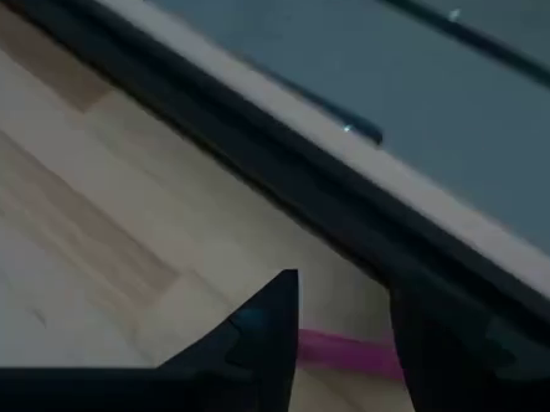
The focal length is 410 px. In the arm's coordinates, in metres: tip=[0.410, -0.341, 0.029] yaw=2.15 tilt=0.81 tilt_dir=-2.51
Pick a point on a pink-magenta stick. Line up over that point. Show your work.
Pink-magenta stick: pixel (343, 354)
Spot straight below the gripper: (343, 307)
Error right in the picture ≈ 0.000 m
Error up in the picture ≈ -0.015 m
Picture right, in the arm's axes = (cos(yaw), sin(yaw)) = (cos(2.15), sin(2.15)) = (-0.547, 0.837)
Picture up, in the arm's axes = (-sin(yaw), cos(yaw)) = (-0.837, -0.547)
Move = error right · picture right + error up · picture up = 0.000 · (-0.547, 0.837) + (-0.015) · (-0.837, -0.547) = (0.013, 0.008) m
Target = tip + move = (0.410, -0.341) + (0.013, 0.008) = (0.423, -0.333) m
Length of the move = √(0.013² + 0.008²) = 0.015 m
Lined up before moving (within 0.02 m)? 0.015 < 0.02, so yes
